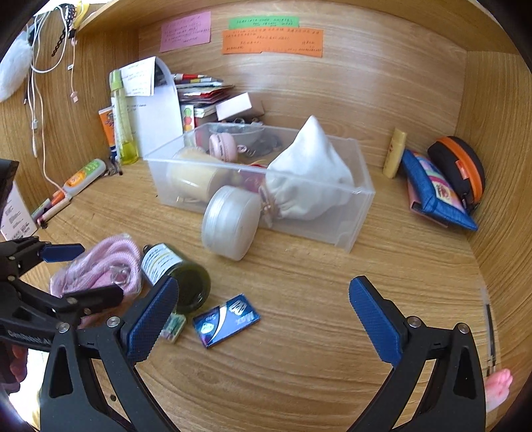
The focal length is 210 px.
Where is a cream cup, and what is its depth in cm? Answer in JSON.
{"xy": [189, 176], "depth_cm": 21.1}
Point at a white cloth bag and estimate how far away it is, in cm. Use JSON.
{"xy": [309, 172], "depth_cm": 18.8}
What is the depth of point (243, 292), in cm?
16.7
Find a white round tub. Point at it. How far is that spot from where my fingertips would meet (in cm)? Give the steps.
Where the fingertips would meet: at (264, 277), depth: about 12.9 cm
White round tub: at (229, 222), depth: about 15.6 cm
Ahead = object depth - fingertip depth = 15.6 - 12.9 = 2.7 cm
Right of the fingertips: about -2.6 cm
Down from the fingertips: about -3.5 cm
Total distance = sqrt(ahead^2 + right^2 + down^2) = sqrt(2.7^2 + (-2.6)^2 + (-3.5)^2) = 5.1 cm
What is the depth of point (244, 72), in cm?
34.3
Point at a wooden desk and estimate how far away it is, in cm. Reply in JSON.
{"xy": [315, 299], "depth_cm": 16.3}
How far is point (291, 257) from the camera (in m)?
0.199
